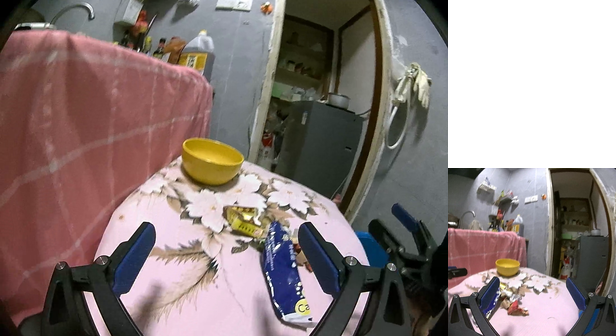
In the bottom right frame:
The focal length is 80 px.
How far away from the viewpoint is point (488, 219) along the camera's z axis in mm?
890

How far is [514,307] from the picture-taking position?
16.0 centimetres

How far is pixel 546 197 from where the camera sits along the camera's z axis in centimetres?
73.3

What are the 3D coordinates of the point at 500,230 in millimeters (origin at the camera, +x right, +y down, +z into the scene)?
(-339, -241, 801)

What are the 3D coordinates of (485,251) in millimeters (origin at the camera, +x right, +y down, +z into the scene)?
(-266, -6, 400)

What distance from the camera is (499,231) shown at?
79.4 cm

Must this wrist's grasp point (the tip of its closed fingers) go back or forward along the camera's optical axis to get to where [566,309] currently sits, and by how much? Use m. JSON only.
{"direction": "forward", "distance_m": 0.045}

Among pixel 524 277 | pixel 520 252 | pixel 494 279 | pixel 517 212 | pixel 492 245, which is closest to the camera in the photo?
pixel 494 279

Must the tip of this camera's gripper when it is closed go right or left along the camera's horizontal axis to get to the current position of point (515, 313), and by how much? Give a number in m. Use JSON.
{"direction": "left", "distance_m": 0.044}

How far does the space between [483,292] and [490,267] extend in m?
0.426

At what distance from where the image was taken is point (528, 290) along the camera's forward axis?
288 millimetres

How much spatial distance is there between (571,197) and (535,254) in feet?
6.641

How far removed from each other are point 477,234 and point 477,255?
111 mm

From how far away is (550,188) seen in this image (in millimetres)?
706

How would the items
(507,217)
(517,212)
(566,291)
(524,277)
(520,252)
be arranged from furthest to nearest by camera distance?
(507,217), (517,212), (520,252), (524,277), (566,291)

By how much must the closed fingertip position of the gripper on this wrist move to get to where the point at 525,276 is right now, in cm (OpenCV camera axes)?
(-3.6, 8.3, 25.7)

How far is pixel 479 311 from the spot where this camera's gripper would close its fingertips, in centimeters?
10.0

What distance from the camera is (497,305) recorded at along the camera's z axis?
6.86 inches

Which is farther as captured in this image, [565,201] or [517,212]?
[565,201]

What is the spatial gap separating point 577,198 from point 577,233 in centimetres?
103.8

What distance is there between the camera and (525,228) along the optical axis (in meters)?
0.863

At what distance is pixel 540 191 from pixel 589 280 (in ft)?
4.419

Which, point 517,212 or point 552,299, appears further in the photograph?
point 517,212

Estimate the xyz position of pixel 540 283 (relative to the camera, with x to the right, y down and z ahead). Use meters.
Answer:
(0.036, 0.134, 0.324)

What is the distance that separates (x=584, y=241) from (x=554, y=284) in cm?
87.6

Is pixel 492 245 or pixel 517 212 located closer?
pixel 492 245

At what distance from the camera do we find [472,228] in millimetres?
634
